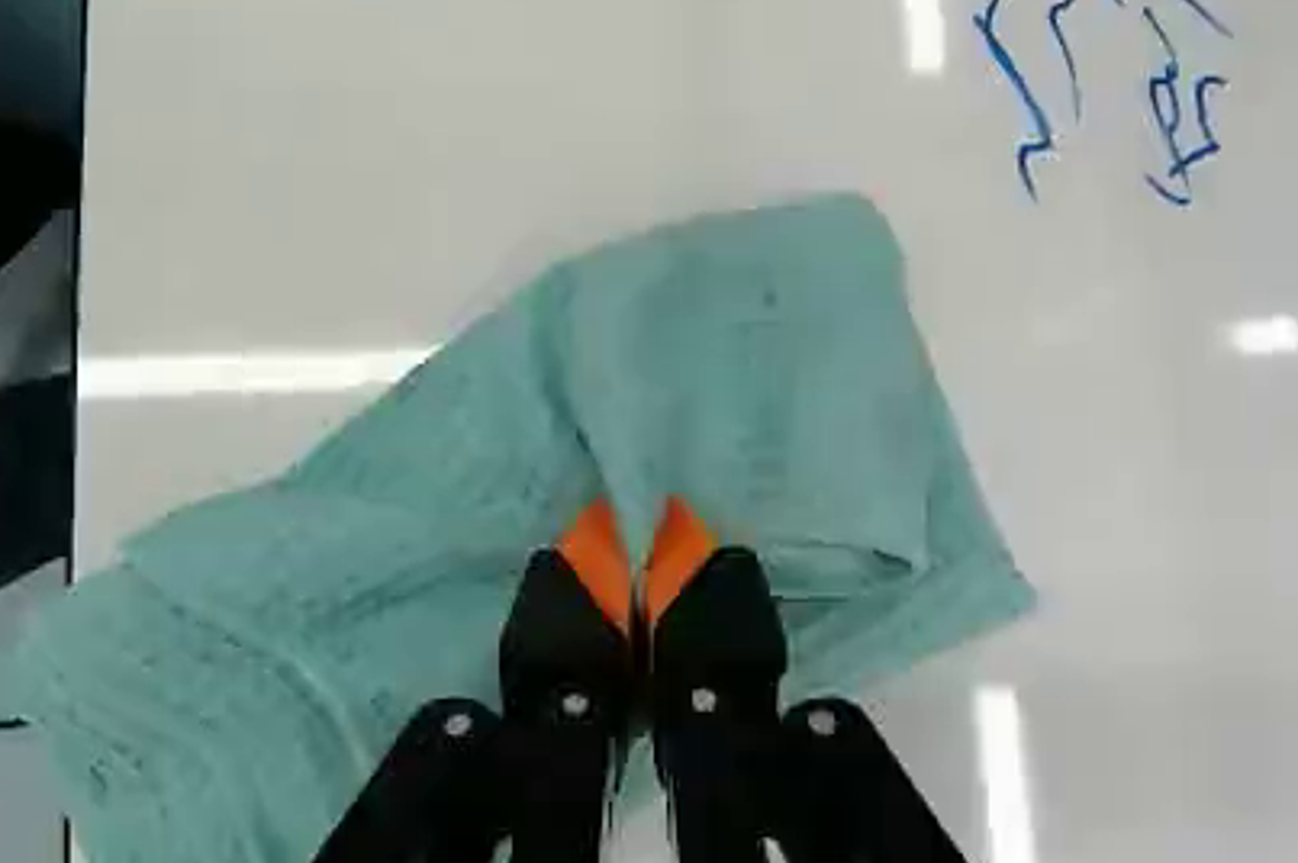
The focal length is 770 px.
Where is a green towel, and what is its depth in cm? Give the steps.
Position in the image: (726, 362)
Endpoints: (61, 782), (930, 374)
Apparent span = √((930 - 61)² + (782 - 374)²) = 960 px
Actual span ≈ 24.5 cm
Distance from the camera = focal length · actual span / apparent span = 770 · 24.5 / 960 = 19.7 cm
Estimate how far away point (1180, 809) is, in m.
0.214
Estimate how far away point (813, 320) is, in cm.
20.9
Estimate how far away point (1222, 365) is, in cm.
23.2
